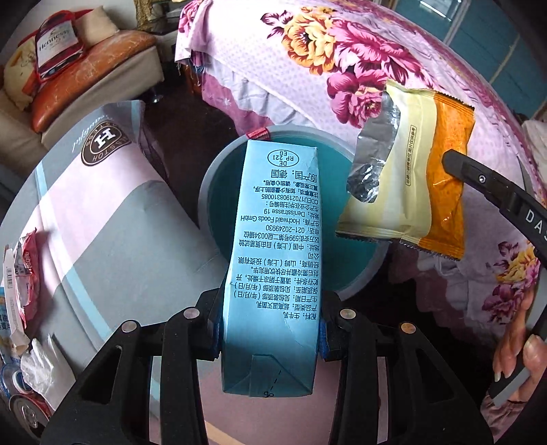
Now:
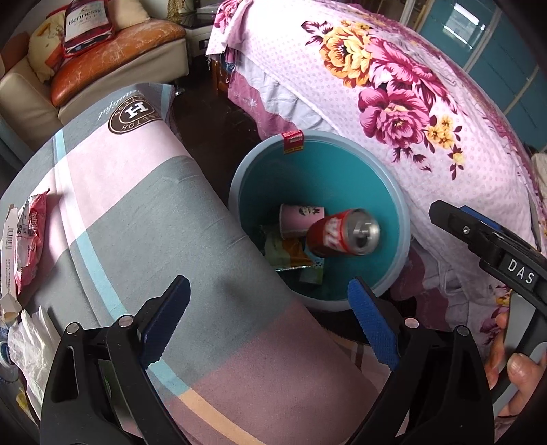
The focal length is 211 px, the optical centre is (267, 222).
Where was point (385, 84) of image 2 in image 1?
[352, 66]
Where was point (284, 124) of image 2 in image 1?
[260, 119]
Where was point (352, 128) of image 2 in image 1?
[325, 116]
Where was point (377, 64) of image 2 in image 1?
[342, 47]
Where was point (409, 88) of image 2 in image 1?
[378, 67]
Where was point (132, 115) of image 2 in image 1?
[100, 144]
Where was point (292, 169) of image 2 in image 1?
hidden
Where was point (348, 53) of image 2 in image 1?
[310, 40]
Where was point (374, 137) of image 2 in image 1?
[349, 123]
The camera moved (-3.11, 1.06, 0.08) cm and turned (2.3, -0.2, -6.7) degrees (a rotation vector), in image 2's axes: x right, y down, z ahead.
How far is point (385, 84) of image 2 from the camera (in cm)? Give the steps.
Same point in image 1: (352, 66)
Lens distortion: too large to triangulate
Depth by eye ~ 23.4 cm
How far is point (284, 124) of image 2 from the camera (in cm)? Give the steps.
Same point in image 1: (260, 119)
Lens distortion: too large to triangulate
Depth by eye ~ 48.7 cm
